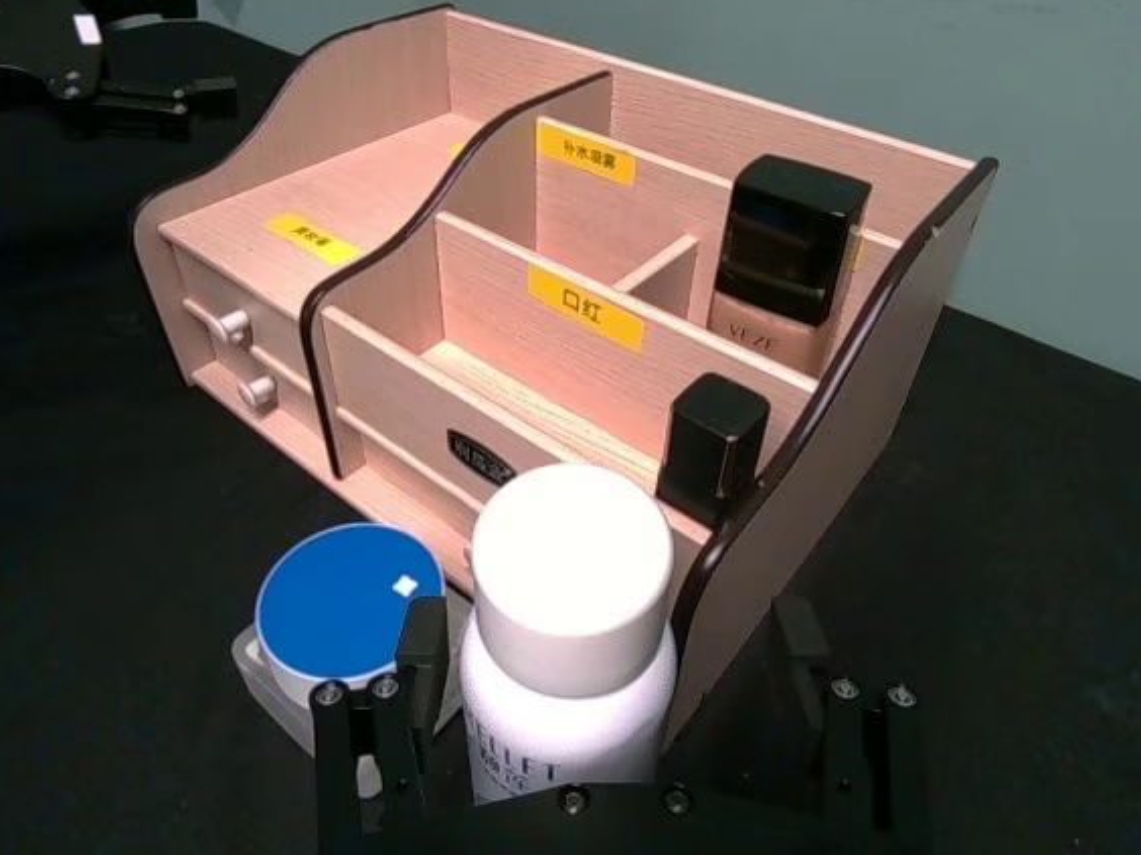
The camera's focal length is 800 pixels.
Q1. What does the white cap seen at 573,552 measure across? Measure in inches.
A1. Around 1.3 in

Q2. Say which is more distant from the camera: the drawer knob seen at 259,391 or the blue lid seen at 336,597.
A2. The drawer knob

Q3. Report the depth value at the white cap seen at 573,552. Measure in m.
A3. Around 0.136 m

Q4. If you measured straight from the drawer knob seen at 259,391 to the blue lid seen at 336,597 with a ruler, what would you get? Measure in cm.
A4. Around 14.2 cm

